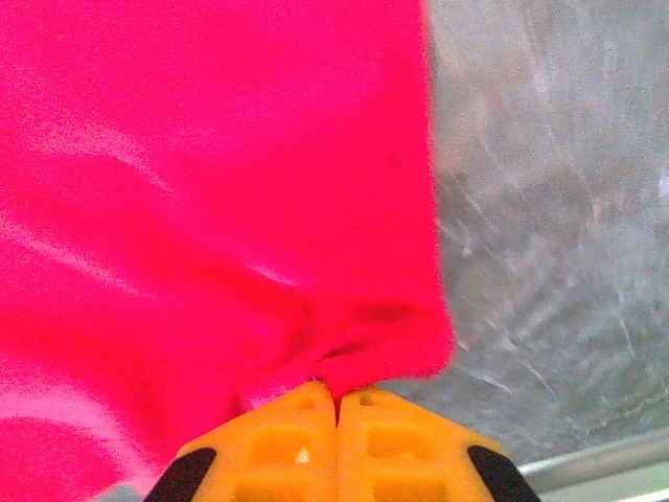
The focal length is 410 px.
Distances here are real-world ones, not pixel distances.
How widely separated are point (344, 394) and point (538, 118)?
0.235ft

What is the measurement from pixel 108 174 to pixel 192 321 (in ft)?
0.138

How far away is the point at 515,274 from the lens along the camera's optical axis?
0.101 meters

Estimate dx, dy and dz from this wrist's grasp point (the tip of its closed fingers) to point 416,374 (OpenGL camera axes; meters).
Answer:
(0.020, 0.002, -0.013)

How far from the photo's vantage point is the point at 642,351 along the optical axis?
0.352 feet

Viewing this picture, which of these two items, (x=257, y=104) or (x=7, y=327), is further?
(x=7, y=327)

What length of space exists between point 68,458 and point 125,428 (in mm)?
27

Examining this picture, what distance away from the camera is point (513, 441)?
0.121 meters

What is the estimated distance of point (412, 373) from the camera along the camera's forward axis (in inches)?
4.14

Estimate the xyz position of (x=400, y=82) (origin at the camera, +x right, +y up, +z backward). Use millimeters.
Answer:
(13, 35, -86)

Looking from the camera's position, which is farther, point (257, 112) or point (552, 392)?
point (552, 392)

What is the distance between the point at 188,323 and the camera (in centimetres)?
10.8

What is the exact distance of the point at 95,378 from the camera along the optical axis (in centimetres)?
11.5

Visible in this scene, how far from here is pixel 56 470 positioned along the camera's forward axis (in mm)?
129

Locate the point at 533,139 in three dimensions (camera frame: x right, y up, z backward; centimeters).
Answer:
(4.3, 2.4, -8.9)

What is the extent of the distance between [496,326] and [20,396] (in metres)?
0.137

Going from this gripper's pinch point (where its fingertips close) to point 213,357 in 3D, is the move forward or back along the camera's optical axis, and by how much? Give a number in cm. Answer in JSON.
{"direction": "forward", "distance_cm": 1.8}

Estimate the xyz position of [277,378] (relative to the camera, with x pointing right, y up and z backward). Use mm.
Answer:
(-16, -35, -109)

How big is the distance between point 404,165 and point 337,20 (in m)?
0.033

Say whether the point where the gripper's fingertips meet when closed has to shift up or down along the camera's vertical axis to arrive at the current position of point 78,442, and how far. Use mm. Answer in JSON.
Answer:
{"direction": "down", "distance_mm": 25}

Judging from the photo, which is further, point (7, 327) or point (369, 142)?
point (7, 327)

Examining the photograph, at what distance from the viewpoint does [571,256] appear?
0.099m

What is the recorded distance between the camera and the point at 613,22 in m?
0.081

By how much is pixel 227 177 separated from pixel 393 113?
4.1 centimetres

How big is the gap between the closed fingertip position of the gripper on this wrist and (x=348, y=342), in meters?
0.015
